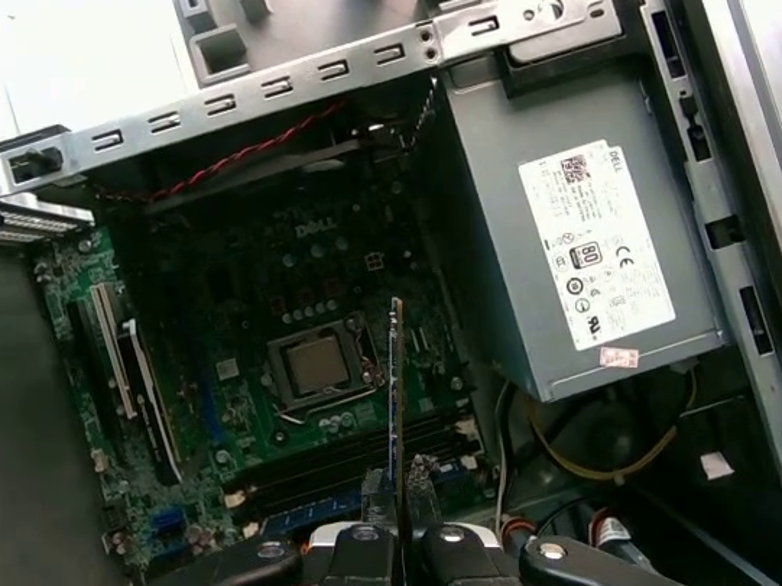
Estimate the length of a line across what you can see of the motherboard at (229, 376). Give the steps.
Physical size ~ 24.8 cm
Edges: (78, 411), (455, 326)
Size in pixels = sqrt((455 - 78)**2 + (411 - 326)**2) = 386 px
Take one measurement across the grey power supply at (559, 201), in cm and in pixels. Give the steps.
Physical size ~ 11.9 cm
Edges: (530, 92), (608, 382)
Size in pixels = sqrt((608 - 530)**2 + (382 - 92)**2) = 300 px
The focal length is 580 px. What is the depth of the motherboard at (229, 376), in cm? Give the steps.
Depth = focal length * physical size / size in pixels = 580 * 24.8 / 386 = 37.3 cm
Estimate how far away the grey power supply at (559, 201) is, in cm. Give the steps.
Depth = focal length * physical size / size in pixels = 580 * 11.9 / 300 = 23.0 cm
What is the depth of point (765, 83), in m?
0.385
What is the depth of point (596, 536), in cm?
31.1
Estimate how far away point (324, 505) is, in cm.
35.5
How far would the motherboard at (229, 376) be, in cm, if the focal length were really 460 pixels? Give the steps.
Depth = focal length * physical size / size in pixels = 460 * 24.8 / 386 = 29.6 cm
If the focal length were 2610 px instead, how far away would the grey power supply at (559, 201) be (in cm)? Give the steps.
Depth = focal length * physical size / size in pixels = 2610 * 11.9 / 300 = 103.5 cm
